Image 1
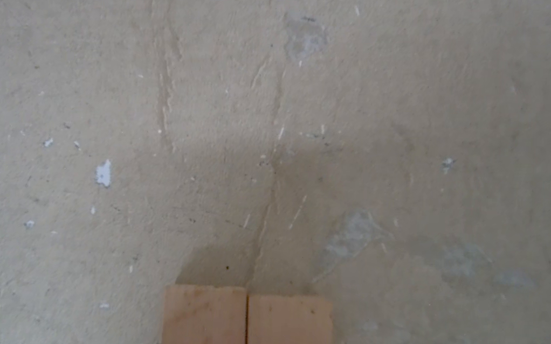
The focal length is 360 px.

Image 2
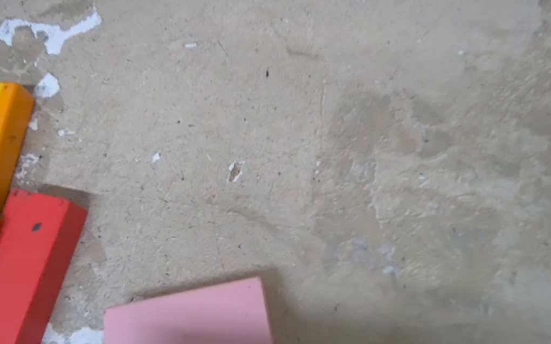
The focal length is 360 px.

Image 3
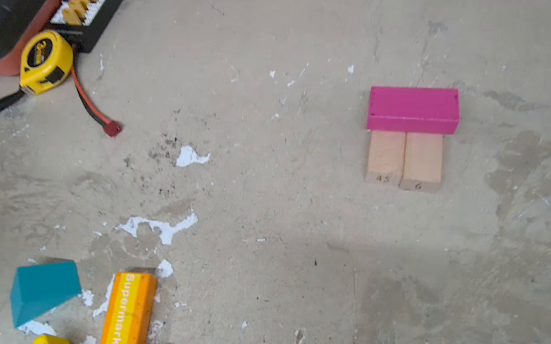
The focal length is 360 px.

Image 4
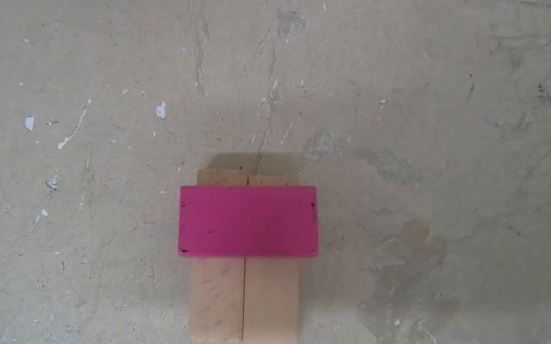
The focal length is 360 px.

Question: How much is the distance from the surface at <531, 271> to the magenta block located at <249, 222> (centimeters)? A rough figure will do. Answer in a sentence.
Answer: Going straight from the surface at <531, 271> to the magenta block located at <249, 222> covers 14 cm.

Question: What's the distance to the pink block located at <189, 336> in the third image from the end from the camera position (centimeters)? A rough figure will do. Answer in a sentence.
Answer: The range from the camera to the pink block located at <189, 336> in the third image from the end is 12 cm.

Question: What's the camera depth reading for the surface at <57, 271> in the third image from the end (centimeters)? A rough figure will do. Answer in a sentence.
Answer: In camera coordinates, the surface at <57, 271> in the third image from the end has a depth of 14 cm.

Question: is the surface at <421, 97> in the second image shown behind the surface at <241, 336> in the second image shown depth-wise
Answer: yes

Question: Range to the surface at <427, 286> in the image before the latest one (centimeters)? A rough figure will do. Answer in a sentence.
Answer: The distance from the camera to the surface at <427, 286> in the image before the latest one is 25 cm.

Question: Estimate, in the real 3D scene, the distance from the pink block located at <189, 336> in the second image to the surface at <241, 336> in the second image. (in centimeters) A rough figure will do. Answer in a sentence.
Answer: The straight-line distance between the pink block located at <189, 336> in the second image and the surface at <241, 336> in the second image is 2 cm.

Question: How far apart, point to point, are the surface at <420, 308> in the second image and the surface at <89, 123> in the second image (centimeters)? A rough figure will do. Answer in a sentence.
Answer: The direct distance between the surface at <420, 308> in the second image and the surface at <89, 123> in the second image works out to 17 cm.

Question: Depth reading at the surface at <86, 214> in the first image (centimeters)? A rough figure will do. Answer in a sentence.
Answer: From the lens, the surface at <86, 214> in the first image is about 12 cm away.

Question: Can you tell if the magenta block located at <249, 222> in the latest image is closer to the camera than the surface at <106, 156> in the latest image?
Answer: yes

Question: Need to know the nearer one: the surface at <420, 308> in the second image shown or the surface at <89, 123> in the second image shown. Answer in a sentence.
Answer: Of the surface at <420, 308> in the second image shown and the surface at <89, 123> in the second image shown, the lower depth value goes to the surface at <420, 308> in the second image shown.

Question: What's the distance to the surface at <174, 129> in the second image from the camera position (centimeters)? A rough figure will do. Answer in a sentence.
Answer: The range from the camera to the surface at <174, 129> in the second image is 17 cm.

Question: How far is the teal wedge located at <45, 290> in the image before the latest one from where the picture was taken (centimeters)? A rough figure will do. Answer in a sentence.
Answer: The distance between the lens and the teal wedge located at <45, 290> in the image before the latest one is 25 cm.

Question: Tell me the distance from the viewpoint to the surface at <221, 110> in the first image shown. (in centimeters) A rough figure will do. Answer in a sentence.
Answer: Looking through the camera, the surface at <221, 110> in the first image shown is about 13 cm away.

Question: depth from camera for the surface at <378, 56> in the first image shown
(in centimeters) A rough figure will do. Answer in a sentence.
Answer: Measured from the camera, the surface at <378, 56> in the first image shown is 14 cm away.

